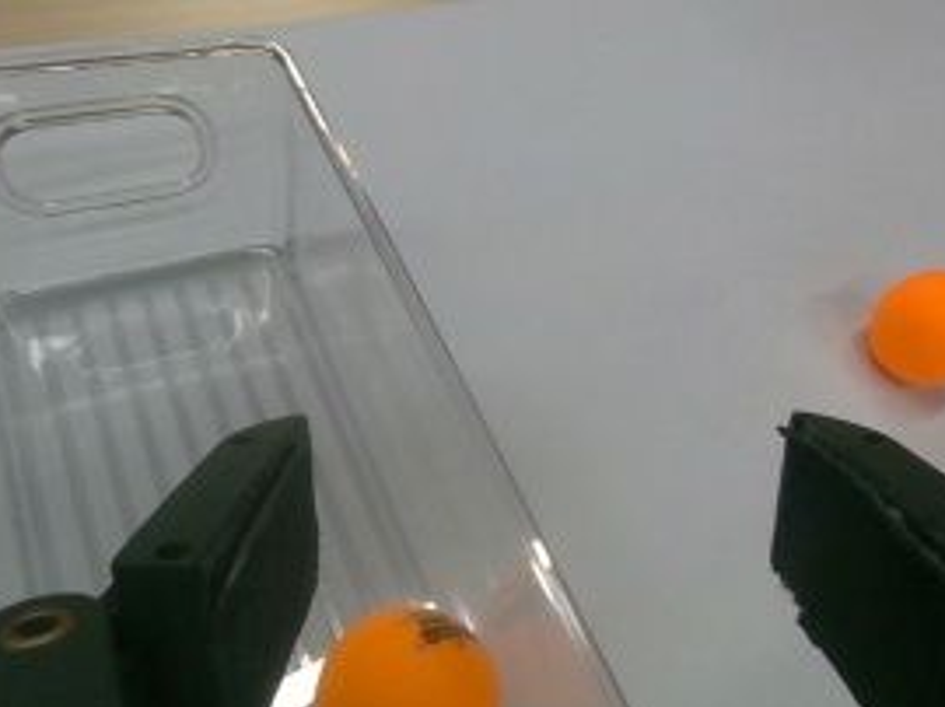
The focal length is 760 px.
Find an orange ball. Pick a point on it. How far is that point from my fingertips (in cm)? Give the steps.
Where the fingertips would meet: pixel (537, 470), depth ~ 11.4 cm
Orange ball: pixel (407, 680), depth ~ 15.3 cm
Ahead = object depth - fingertip depth = 15.3 - 11.4 = 3.9 cm
Right of the fingertips ~ -2.3 cm
Down from the fingertips ~ 4.5 cm
Straight-line distance = sqrt(ahead**2 + right**2 + down**2) = sqrt(3.9**2 + (-2.3)**2 + 4.5**2) = 6.4 cm
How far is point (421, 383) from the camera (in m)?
0.239
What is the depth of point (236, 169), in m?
0.267
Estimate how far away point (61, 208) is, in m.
0.211
